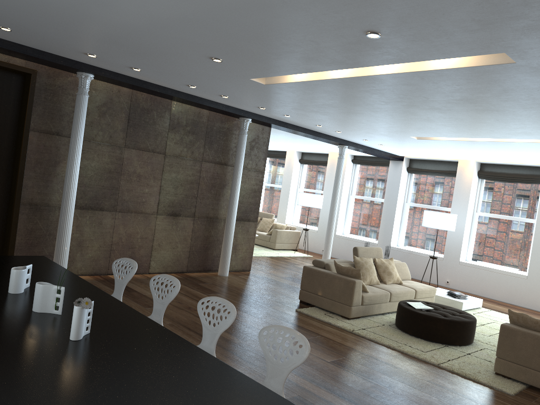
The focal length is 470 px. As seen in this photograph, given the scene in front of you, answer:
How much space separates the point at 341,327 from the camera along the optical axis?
6.20 m

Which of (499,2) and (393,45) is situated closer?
(499,2)

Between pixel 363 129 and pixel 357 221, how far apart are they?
205 inches

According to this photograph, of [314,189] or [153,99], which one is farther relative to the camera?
[314,189]

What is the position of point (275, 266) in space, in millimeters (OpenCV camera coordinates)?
(112, 1423, 10473)

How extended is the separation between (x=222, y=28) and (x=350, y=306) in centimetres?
425

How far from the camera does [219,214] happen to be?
865 centimetres

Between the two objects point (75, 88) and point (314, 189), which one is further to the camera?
point (314, 189)

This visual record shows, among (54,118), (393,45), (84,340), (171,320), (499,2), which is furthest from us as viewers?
(54,118)

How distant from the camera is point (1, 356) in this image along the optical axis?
2.21m

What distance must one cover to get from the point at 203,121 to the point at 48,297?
563 cm

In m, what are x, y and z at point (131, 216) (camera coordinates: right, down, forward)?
(-2.20, 0.22, 7.44)

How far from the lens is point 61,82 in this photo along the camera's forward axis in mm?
6463

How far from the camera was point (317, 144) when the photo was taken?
1207cm

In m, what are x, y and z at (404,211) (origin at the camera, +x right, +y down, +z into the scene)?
(3.52, 0.23, 12.28)

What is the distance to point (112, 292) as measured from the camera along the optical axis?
6.33m

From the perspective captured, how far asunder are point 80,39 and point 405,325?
5.34 m

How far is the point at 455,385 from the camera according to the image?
4.72m

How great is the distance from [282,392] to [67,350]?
127 cm

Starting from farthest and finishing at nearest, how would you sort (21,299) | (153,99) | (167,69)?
(153,99) > (167,69) > (21,299)

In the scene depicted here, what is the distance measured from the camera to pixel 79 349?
7.94 ft

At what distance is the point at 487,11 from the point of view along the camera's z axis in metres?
2.95

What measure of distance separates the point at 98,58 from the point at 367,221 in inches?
355
